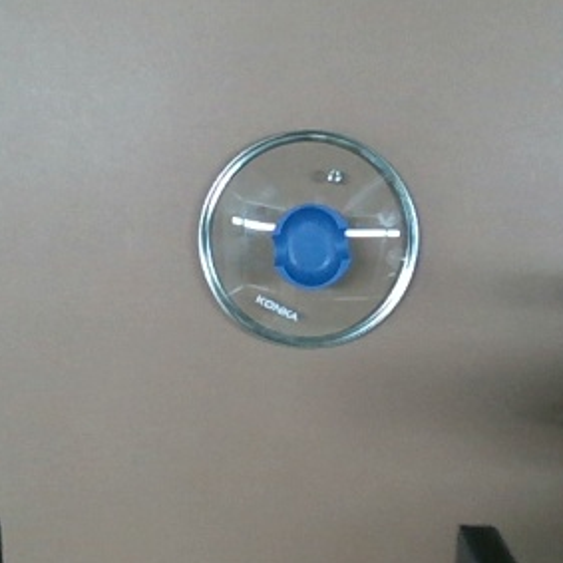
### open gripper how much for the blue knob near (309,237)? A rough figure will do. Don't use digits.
fifty-five millimetres

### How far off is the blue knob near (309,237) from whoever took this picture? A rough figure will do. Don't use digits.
five hundred fifty-nine millimetres

